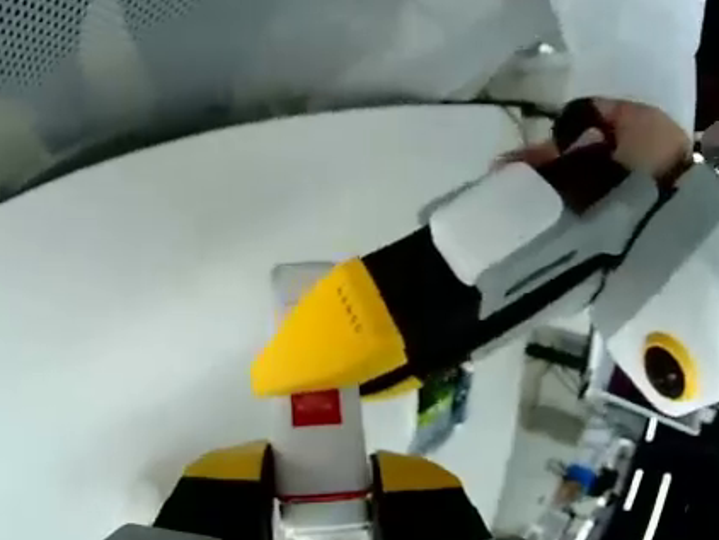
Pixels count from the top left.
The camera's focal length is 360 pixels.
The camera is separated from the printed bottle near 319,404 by 10 cm.
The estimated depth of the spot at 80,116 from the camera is 13 cm.
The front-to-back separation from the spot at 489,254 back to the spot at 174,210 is 9 cm.
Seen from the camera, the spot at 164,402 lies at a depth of 17 cm.
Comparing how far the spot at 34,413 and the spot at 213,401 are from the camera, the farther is the spot at 213,401.
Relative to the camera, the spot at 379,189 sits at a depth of 27 cm.
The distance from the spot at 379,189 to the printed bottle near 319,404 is 19 cm.
